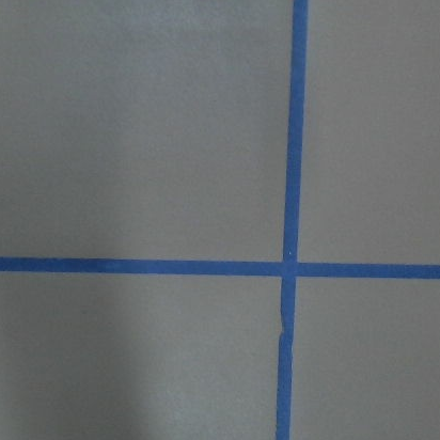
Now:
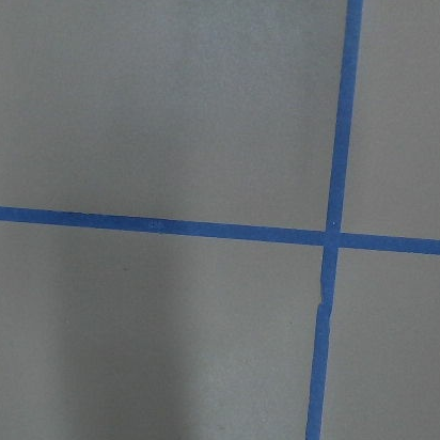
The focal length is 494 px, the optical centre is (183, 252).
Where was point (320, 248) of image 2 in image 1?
[279, 278]
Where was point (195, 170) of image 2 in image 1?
[149, 207]
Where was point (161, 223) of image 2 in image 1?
[117, 263]
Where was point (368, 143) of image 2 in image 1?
[320, 172]
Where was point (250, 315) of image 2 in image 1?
[213, 349]
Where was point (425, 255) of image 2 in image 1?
[380, 279]
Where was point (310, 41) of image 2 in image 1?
[256, 71]
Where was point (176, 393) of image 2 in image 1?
[143, 432]
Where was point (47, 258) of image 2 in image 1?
[1, 306]
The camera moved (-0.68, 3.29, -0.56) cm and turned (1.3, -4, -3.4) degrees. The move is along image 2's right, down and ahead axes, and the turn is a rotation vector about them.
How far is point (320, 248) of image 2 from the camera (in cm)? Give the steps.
Same point in image 1: (279, 278)
Lens distortion: small
Without the rotation = (279, 278) rotated by (-1.3, 4, 3.4) degrees = (313, 297)
Parallax in y = 297 − 248 = 49 px
Pixels from centre = 297 − 252 = 45 px
Depth = (focal length × move down − pixels from centre × move ahead) ÷ parallax = (494 × 3.29 − 45 × (-0.56)) ÷ 49 = (1625.26 − (-25.2)) ÷ 49 = 1650.46 ÷ 49 = 33.7 cm
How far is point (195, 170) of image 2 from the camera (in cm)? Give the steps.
Same point in image 1: (149, 207)
Lens distortion: small
Without the rotation = (149, 207) rotated by (-1.3, 4, 3.4) degrees = (186, 217)
Parallax in y = 217 − 170 = 47 px
Pixels from centre = 217 − 252 = -35 px
Depth = (focal length × move down − pixels from centre × move ahead) ÷ parallax = (494 × 3.29 − (-35) × (-0.56)) ÷ 47 = (1625.26 − 19.6) ÷ 47 = 1605.66 ÷ 47 = 34.2 cm
